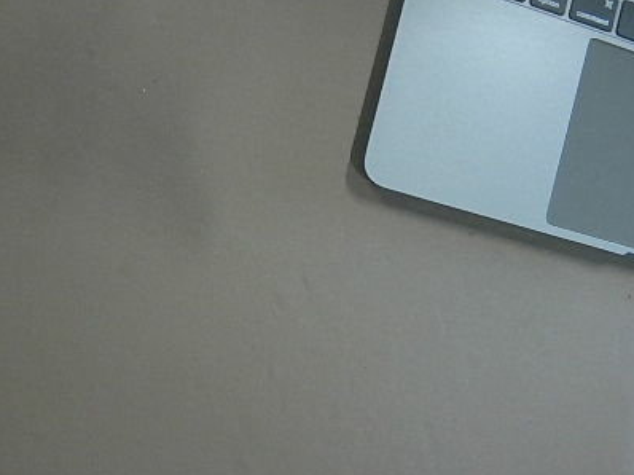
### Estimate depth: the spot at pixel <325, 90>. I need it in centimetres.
31.0 centimetres.

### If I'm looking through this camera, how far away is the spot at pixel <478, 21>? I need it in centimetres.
31.6 centimetres.

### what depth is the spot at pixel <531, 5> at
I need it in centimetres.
32.0 centimetres.

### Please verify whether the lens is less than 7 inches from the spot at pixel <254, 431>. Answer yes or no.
No.

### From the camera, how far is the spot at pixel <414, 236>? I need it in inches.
12.5 inches.

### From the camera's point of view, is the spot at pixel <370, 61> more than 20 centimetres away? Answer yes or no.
Yes.

